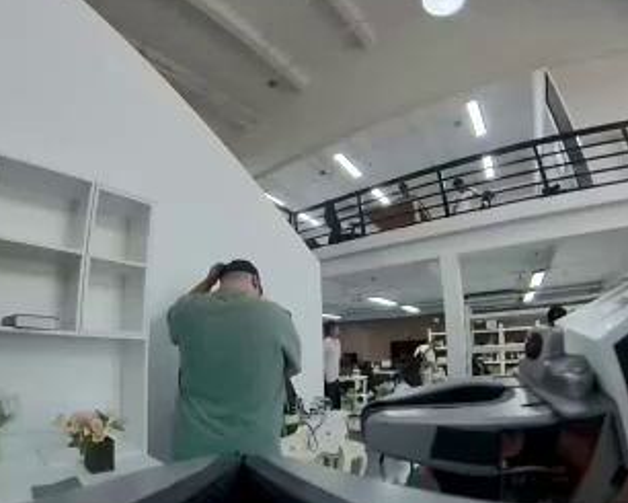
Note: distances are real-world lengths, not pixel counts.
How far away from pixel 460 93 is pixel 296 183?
3662 mm

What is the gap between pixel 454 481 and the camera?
0.497ft

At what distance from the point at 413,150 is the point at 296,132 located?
2402mm

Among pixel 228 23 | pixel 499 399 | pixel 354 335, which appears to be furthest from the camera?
pixel 354 335

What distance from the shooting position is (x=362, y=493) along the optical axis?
70 mm

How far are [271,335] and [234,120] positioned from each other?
6057 millimetres

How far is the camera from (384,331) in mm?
6932

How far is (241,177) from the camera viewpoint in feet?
7.77

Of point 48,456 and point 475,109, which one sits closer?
point 48,456

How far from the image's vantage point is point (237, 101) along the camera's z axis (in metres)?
6.19

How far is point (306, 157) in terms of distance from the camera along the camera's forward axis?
20.251 ft

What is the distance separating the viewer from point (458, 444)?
5.53 inches

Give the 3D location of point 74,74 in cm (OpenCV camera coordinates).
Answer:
(-125.7, -106.1, 132.7)

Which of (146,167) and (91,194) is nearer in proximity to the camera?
(91,194)

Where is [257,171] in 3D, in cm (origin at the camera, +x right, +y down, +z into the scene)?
(-111.8, -167.3, 634.1)

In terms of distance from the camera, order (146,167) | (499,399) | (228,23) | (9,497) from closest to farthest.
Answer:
(499,399) → (9,497) → (146,167) → (228,23)

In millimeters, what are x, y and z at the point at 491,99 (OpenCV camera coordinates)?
(3355, -2838, 5495)

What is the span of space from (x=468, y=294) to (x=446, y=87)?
3.73 meters

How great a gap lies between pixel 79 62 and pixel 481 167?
4.96 m

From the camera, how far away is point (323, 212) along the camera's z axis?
6165 millimetres

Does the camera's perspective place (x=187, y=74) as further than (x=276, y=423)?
Yes

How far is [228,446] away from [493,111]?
697.4 centimetres

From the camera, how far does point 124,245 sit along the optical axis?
55.09 inches
